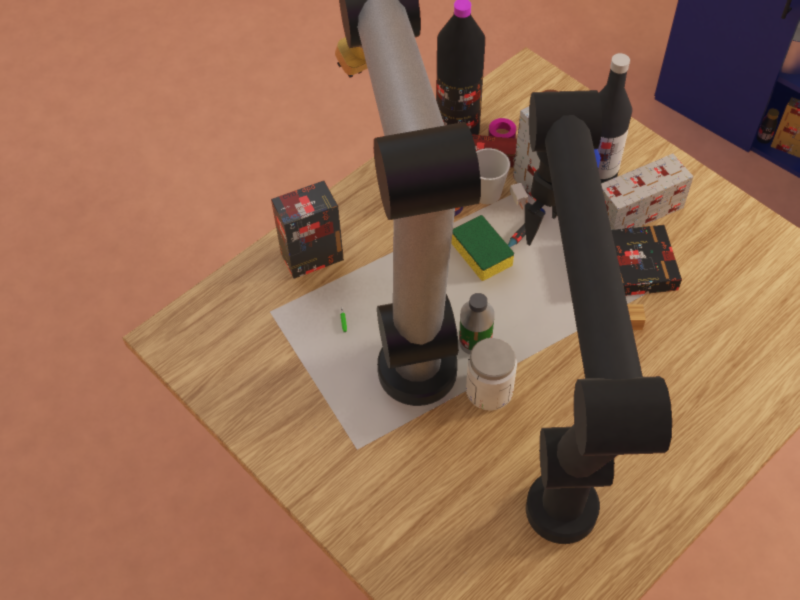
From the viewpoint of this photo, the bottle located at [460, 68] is 1.92 m away.
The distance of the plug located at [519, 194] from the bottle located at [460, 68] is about 0.26 m.
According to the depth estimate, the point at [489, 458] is 1.71 m from the camera.
